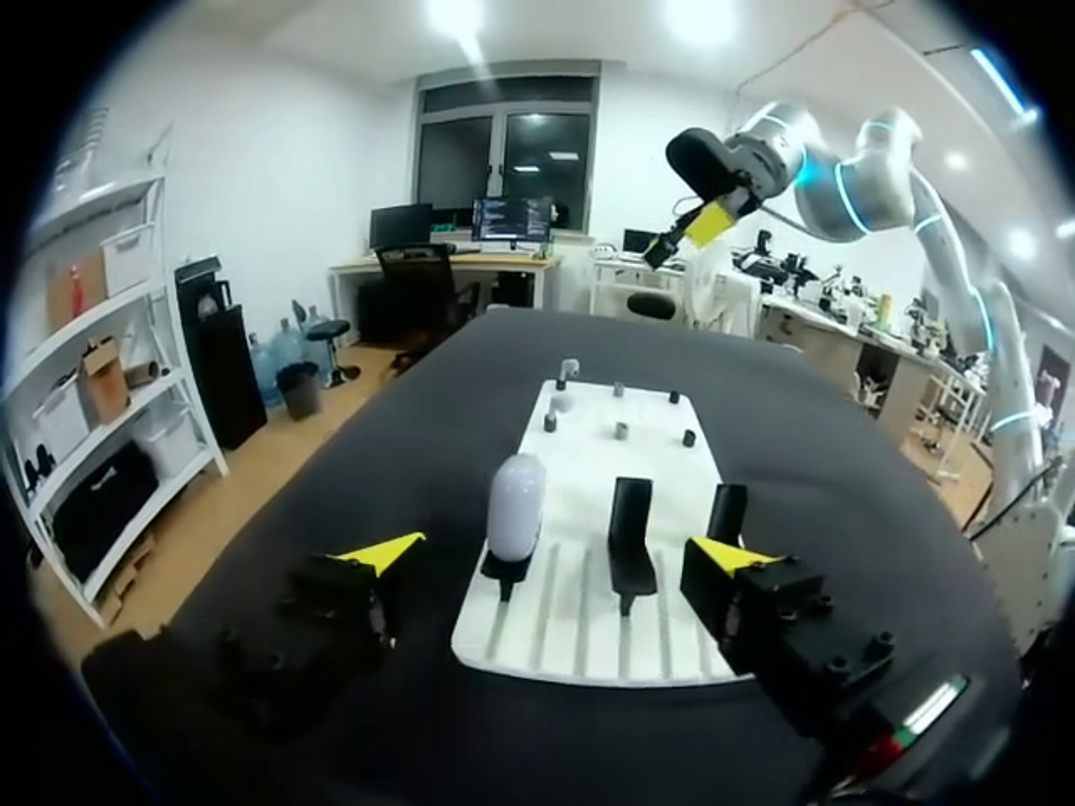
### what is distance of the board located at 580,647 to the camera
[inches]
roughly 5.3 in

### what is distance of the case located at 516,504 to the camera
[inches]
roughly 6.1 in

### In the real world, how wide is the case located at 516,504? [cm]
roughly 2.5 cm

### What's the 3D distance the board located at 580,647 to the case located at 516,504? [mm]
roughly 74 mm

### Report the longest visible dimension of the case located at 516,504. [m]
roughly 0.051 m

